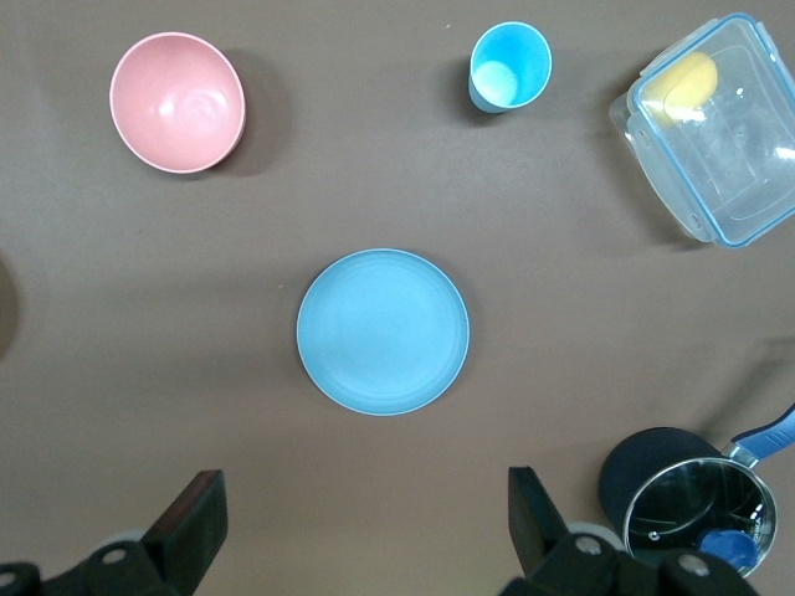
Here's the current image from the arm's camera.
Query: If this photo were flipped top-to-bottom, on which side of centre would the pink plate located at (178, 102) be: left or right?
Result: left
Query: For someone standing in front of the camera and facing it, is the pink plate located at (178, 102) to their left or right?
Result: right
